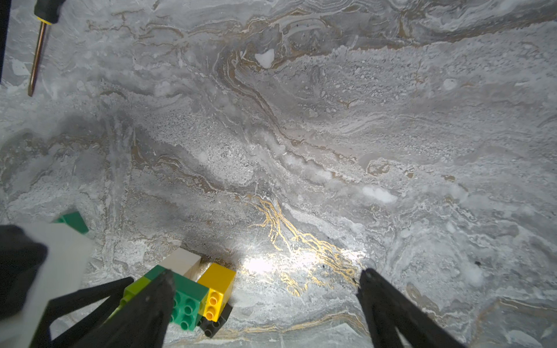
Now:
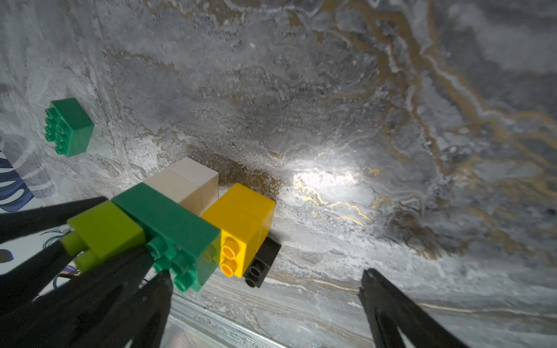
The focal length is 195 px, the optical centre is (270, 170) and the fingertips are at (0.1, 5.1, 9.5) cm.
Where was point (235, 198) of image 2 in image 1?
[214, 270]
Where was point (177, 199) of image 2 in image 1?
[181, 273]
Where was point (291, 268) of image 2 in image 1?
[235, 324]
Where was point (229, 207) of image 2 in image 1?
[212, 275]
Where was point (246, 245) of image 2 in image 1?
[223, 295]
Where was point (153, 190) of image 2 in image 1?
[166, 269]
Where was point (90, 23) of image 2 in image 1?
[122, 176]
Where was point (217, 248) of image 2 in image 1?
[203, 303]
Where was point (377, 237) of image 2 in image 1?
[276, 288]
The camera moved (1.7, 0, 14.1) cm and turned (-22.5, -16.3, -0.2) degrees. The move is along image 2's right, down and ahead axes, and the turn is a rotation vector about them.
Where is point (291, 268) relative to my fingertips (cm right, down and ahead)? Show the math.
In image 1: (235, 324)
Lens distortion: small, but non-square pixels can throw off triangulation
Estimated depth ~ 15.4 cm
Right of the camera ~ 1.7 cm
Down from the camera ~ 7.3 cm
Offset = (right, down, depth) - fingertips = (1.7, 7.3, 15.4) - (0.1, 5.1, 9.5) = (1.6, 2.2, 5.9) cm
Would closing now pinch that exact spot? no
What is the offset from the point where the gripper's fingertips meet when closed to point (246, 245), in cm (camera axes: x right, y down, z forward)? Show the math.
In image 1: (223, 295)
Lens distortion: small, but non-square pixels can throw off triangulation
Estimated depth ~ 10.4 cm
Right of the camera ~ -1.3 cm
Down from the camera ~ 3.7 cm
Offset = (right, down, depth) - fingertips = (-1.3, 3.7, 10.4) - (0.1, 5.1, 9.5) = (-1.4, -1.4, 0.9) cm
Would closing now pinch that exact spot? maybe
